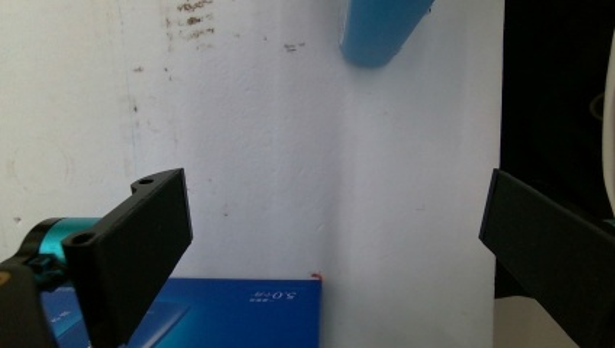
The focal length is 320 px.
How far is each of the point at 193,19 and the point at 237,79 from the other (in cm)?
5.8

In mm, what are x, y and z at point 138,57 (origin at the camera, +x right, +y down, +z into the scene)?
(-138, -95, 255)

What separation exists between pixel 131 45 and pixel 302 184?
0.589ft

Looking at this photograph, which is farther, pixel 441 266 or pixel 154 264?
pixel 441 266

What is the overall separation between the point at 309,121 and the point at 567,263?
7.93 inches

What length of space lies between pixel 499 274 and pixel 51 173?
0.461 meters

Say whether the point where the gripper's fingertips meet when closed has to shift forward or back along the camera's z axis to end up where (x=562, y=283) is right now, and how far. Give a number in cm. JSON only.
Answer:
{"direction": "back", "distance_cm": 4.4}

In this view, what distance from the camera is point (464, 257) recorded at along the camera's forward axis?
10.07 inches

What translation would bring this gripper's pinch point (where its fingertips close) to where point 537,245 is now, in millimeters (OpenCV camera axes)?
(47, 10, -36)

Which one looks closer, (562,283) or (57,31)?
(562,283)

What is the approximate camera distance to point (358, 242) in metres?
0.259

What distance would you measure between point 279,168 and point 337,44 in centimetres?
10.8

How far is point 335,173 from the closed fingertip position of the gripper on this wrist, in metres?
0.142

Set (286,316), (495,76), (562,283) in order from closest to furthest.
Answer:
(562,283) → (286,316) → (495,76)

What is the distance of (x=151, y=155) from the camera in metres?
0.262

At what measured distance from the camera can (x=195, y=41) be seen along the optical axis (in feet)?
0.823

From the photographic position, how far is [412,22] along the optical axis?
6.11 inches

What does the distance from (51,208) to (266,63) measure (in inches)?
8.88

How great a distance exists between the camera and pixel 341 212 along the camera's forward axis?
25.8cm

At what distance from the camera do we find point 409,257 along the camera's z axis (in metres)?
0.258

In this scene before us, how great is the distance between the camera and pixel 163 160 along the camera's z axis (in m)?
0.262

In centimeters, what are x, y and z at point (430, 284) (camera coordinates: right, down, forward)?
(10.1, 9.2, 26.0)

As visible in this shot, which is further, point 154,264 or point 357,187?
point 357,187

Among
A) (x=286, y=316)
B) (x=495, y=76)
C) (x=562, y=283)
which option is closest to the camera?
(x=562, y=283)

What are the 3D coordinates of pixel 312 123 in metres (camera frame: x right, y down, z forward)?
(0.004, -0.040, 0.252)

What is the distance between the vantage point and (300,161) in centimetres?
25.5

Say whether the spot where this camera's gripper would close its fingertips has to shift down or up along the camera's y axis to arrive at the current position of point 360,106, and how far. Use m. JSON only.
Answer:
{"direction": "up", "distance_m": 0.061}
